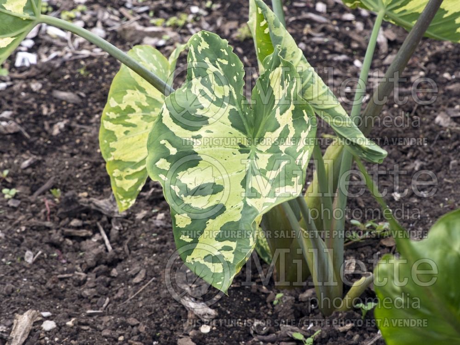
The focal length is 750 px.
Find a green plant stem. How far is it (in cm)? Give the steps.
Location: (348, 155)
Opposite edges: (339, 284), (380, 10)
Size in the image = √((380 − 339)² + (284 − 10)²) = 277 px
Actual size ≈ 35.2 cm
Distance = focal length × actual size / size in the image = 750 × 35.2 / 277 = 95.3 cm
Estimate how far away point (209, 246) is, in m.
0.80
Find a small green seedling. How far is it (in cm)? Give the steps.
Location: (368, 230)
Opposite edges: (347, 236), (389, 226)
Size in the image = √((389 − 347)² + (236 − 226)²) = 43 px
Actual size ≈ 6.3 cm
Distance = focal length × actual size / size in the image = 750 × 6.3 / 43 = 109.9 cm
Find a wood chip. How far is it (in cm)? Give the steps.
Location: (66, 96)
Opposite edges: (51, 92), (81, 100)
Size in the image = √((81 − 51)² + (100 − 92)²) = 31 px
Actual size ≈ 5.6 cm
Distance = focal length × actual size / size in the image = 750 × 5.6 / 31 = 135.5 cm
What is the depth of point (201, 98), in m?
0.84
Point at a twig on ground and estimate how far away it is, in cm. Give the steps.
Location: (138, 291)
Opposite edges: (120, 305), (155, 277)
Size in the image = √((155 − 120)² + (305 − 277)²) = 45 px
Actual size ≈ 6.2 cm
Distance = focal length × actual size / size in the image = 750 × 6.2 / 45 = 103.3 cm
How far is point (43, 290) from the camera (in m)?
1.04
